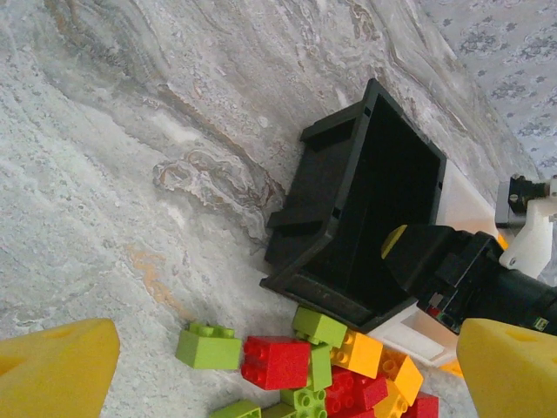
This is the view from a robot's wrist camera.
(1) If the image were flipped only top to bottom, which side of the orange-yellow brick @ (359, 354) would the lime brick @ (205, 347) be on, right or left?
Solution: left
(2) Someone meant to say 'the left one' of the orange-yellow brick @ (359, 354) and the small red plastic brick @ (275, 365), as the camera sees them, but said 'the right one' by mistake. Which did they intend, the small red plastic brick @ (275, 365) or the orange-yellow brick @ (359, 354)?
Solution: the small red plastic brick
